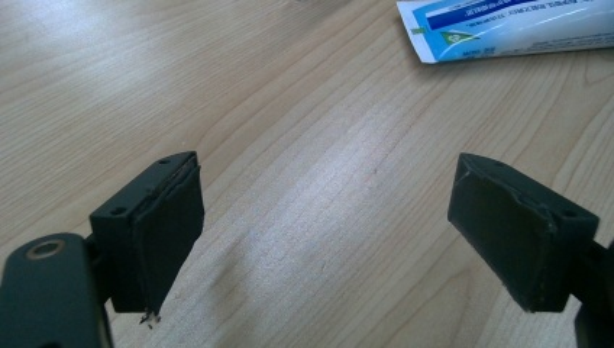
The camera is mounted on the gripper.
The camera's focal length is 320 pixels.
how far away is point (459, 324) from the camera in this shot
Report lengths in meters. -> 0.115
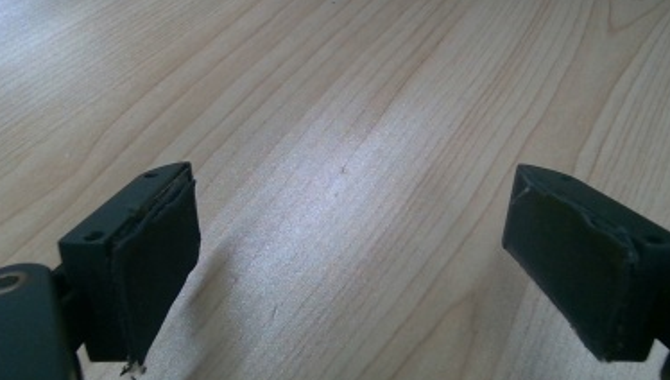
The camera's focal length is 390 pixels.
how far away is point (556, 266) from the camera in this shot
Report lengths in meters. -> 0.083
